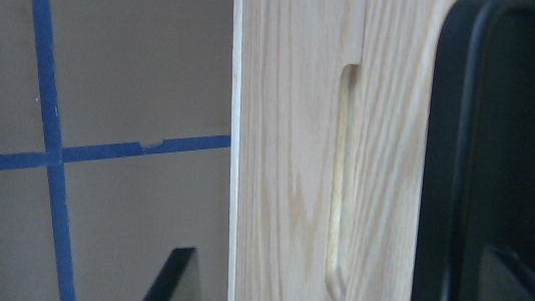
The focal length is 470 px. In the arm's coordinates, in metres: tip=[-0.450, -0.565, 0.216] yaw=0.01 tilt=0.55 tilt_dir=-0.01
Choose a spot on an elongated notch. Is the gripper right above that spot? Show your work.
Elongated notch: at (341, 188)
Spot straight below the gripper: (172, 145)
Gap right in the image ≈ 0.046 m
Gap up in the image ≈ 0.000 m
Image right, in the arm's axes = (cos(yaw), sin(yaw)) = (cos(0.01), sin(0.01)) = (1.000, 0.010)
Image up, in the arm's axes = (-sin(yaw), cos(yaw)) = (-0.010, 1.000)
Move = gap right × image right + gap up × image up = 0.046 × (1.000, 0.010) + 0.000 × (-0.010, 1.000) = (0.046, 0.000) m
New position = tip + move = (-0.450, -0.565) + (0.046, 0.000) = (-0.404, -0.565) m
Distance to move = √(0.046² + 0.000²) = 0.046 m
Lined up (within 0.02 m)? 0.046 ≥ 0.02, so no
